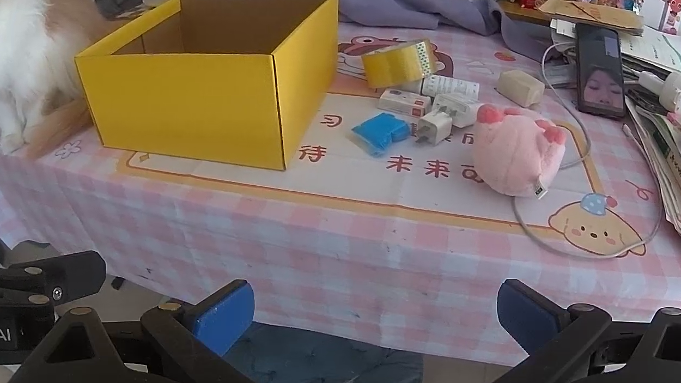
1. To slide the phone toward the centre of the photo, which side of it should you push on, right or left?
right
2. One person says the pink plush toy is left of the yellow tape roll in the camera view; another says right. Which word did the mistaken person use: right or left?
left
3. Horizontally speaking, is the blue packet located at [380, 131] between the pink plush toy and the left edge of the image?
yes
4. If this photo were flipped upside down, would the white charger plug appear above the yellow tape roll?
yes
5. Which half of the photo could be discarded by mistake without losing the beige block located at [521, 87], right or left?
left
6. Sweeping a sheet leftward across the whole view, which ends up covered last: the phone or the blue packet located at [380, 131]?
the blue packet
